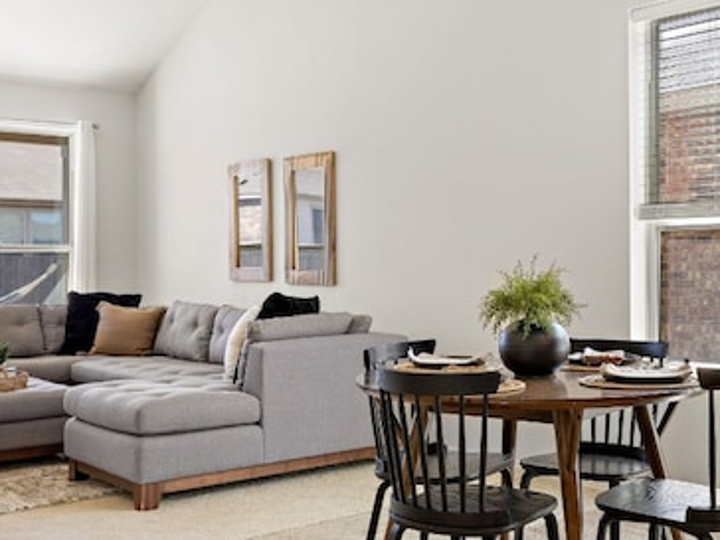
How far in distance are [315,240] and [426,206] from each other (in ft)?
3.91

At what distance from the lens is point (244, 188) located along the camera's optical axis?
736cm

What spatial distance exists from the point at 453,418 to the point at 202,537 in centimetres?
190

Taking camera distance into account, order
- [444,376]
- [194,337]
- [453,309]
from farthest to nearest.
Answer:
1. [194,337]
2. [453,309]
3. [444,376]

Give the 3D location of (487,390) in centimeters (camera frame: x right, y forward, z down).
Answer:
(32, 247, 30)

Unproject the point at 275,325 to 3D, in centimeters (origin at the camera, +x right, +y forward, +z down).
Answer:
(-42, 508, 28)

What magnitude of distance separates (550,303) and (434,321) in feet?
8.32

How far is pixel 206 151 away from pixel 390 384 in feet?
18.2

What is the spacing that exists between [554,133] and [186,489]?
246cm

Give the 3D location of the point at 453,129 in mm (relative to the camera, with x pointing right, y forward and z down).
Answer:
(523, 5475, -779)

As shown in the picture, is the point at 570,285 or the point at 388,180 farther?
the point at 388,180

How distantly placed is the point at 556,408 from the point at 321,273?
13.3 ft

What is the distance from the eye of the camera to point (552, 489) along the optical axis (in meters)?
4.58

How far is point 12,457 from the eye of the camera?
5394mm

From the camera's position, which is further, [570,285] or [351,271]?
[351,271]

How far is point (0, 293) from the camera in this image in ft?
27.3

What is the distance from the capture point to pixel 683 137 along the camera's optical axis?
172 inches

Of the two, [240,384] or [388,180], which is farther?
[388,180]

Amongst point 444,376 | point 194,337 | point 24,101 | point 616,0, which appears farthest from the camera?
point 24,101

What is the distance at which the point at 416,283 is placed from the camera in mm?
5748

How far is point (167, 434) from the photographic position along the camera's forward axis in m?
4.59

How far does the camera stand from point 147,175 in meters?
8.73

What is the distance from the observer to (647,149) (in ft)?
14.8
